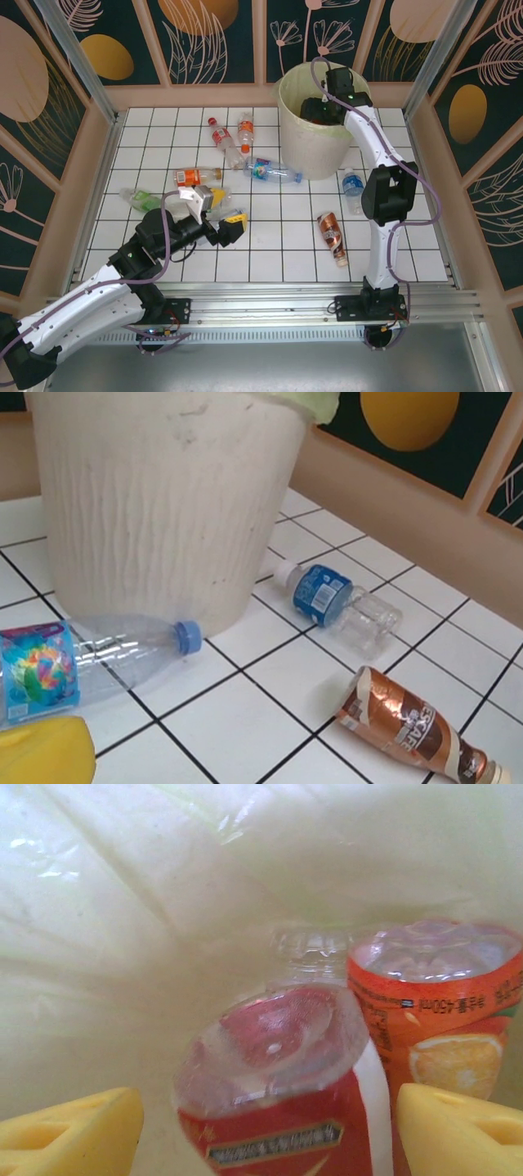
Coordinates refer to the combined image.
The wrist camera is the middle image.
| lateral correction for the glossy brown bottle near (416,725) | right |
| the dented blue-label bottle near (333,601) offset from the gripper tips along pointing direction | 396 millimetres |
| the dented blue-label bottle near (333,601) lateral offset from jaws | right: 13 millimetres |
| remaining TCP advance to the glossy brown bottle near (416,725) | 239 millimetres |
